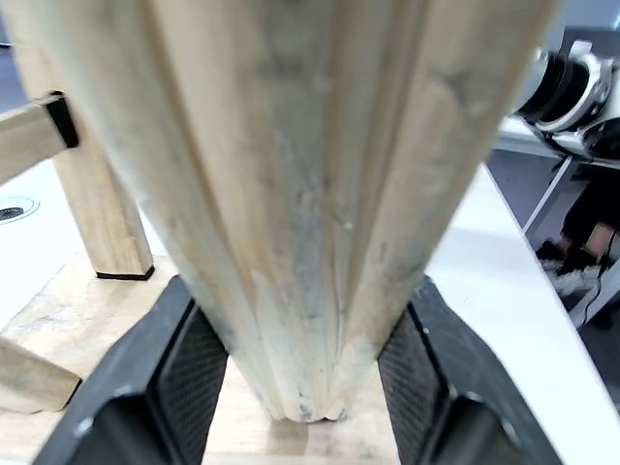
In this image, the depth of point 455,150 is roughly 3.9 centimeters.
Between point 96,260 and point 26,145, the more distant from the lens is point 96,260.
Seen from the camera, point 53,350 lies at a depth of 18.0 centimeters.
